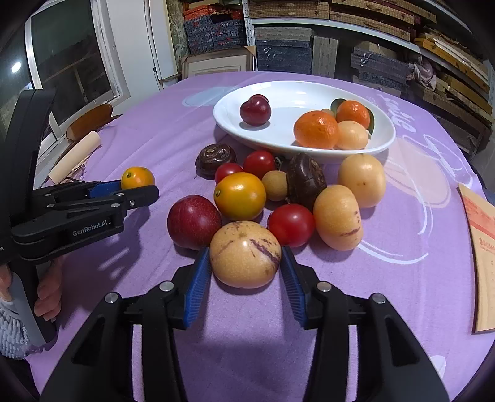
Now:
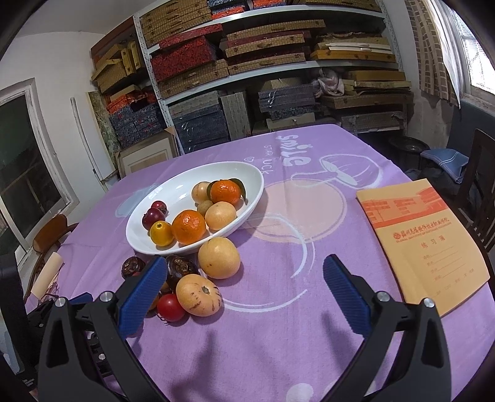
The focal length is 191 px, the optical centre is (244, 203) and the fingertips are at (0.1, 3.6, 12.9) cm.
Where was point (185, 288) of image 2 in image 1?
[346, 201]
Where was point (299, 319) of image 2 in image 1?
[421, 282]
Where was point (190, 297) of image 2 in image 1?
[352, 217]
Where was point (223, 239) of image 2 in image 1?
[378, 160]
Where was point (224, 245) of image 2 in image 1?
[377, 167]
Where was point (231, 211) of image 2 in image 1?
[365, 137]
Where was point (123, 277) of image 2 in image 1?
[198, 166]
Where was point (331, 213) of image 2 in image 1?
[440, 189]
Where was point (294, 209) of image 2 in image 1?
[411, 167]
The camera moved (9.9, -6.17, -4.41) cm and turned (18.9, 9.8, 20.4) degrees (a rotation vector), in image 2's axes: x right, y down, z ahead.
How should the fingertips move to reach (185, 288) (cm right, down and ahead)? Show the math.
In image 1: (346, 201)
Lens distortion: too large to triangulate
Depth ~ 15.6 cm
Right of the camera ~ -5.4 cm
Down from the camera ~ 7.7 cm
Offset = (right, down, depth) - fingertips = (-5.4, 7.7, 15.6) - (0.1, 3.6, 12.9) = (-5.5, 4.1, 2.7) cm
Between the fingers? no
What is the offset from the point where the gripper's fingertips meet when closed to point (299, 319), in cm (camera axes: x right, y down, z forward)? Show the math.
In image 1: (421, 282)
Lens distortion: too large to triangulate
Depth ~ 14.5 cm
Right of the camera ~ 5.0 cm
Down from the camera ~ 10.6 cm
Offset = (right, down, depth) - fingertips = (5.0, 10.6, 14.5) - (0.1, 3.6, 12.9) = (4.9, 7.0, 1.6) cm
Between the fingers? no
